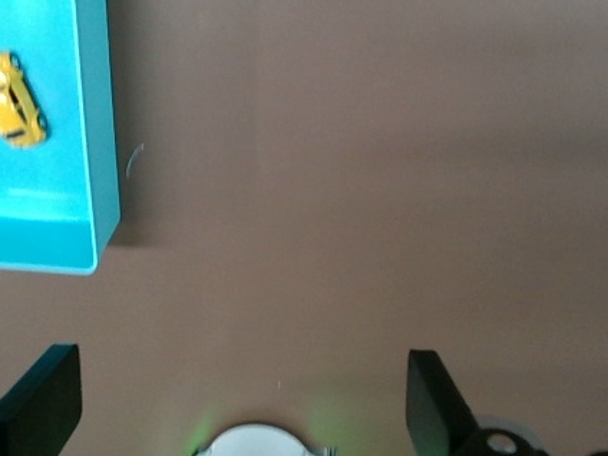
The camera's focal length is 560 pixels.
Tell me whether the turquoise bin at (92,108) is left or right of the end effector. left
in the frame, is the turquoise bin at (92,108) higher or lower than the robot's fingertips higher
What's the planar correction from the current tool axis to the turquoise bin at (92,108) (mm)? 174 millimeters left, 90 millimeters up
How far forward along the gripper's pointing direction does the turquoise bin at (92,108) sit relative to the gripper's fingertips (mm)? 388 millimeters
